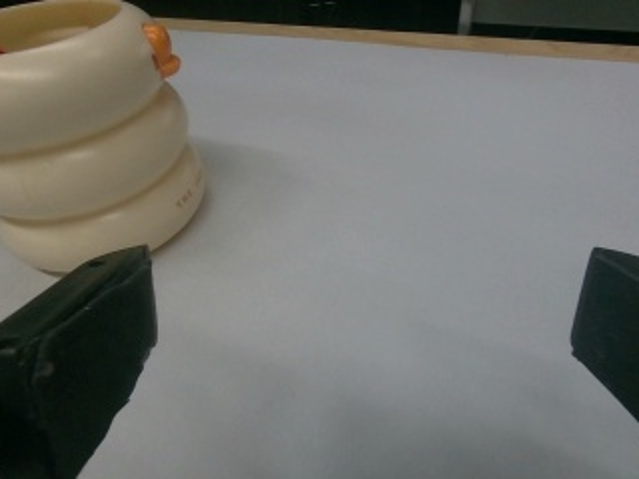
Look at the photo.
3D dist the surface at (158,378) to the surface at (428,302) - 11 cm
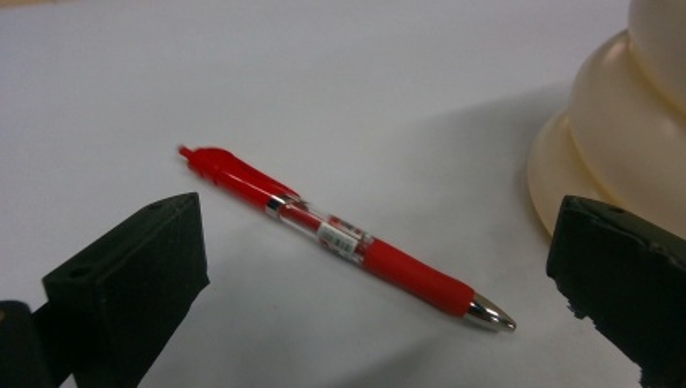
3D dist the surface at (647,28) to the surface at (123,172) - 19 cm
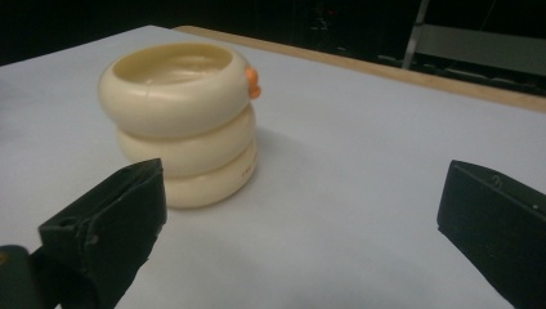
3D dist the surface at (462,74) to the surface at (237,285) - 187 cm
